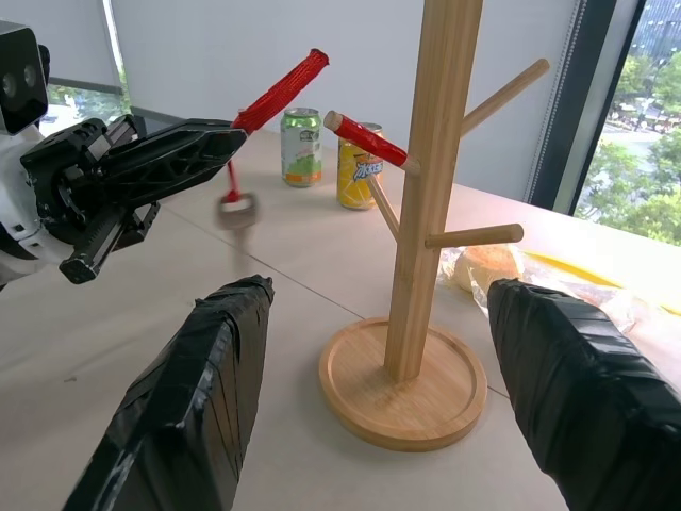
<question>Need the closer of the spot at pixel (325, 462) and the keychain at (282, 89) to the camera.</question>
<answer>The keychain at (282, 89)</answer>
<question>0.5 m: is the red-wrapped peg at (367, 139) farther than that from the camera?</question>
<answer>No</answer>
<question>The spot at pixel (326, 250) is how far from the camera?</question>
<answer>0.494 m</answer>
